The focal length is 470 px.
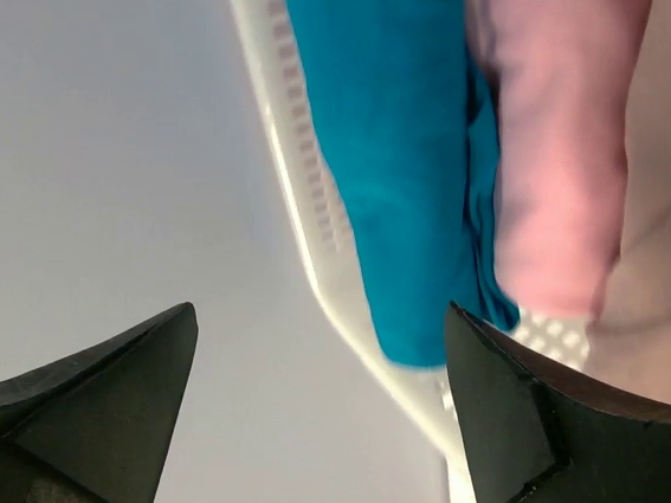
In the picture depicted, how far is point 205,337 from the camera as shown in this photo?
0.307 m

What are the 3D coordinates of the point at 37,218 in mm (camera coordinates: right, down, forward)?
(-145, -16, 224)

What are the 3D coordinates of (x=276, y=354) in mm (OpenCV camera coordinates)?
(-44, 77, 346)

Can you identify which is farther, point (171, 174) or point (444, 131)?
point (171, 174)

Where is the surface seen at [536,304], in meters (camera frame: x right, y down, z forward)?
(0.089, 0.024, 0.205)

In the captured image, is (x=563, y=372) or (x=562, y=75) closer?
(x=563, y=372)

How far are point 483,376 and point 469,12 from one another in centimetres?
12.8

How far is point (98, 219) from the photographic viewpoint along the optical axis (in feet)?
0.787

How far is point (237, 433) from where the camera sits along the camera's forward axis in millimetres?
360

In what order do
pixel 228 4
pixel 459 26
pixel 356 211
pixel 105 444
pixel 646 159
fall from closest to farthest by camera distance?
pixel 105 444, pixel 646 159, pixel 459 26, pixel 356 211, pixel 228 4

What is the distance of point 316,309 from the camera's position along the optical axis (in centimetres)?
34.8

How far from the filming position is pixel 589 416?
64 millimetres

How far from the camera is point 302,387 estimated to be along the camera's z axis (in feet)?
1.236

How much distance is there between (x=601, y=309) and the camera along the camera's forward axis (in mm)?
173

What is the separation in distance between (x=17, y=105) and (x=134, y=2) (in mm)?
69

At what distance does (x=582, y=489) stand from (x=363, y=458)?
1.458 ft

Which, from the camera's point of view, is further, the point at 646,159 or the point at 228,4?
the point at 228,4

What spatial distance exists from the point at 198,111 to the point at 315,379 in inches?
9.09

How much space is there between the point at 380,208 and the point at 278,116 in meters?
0.089

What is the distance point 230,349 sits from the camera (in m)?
0.322

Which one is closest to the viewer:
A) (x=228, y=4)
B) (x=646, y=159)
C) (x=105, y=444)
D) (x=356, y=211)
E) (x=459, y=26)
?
(x=105, y=444)

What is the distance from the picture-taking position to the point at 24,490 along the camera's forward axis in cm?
6.8

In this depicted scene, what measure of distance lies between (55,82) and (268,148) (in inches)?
4.28
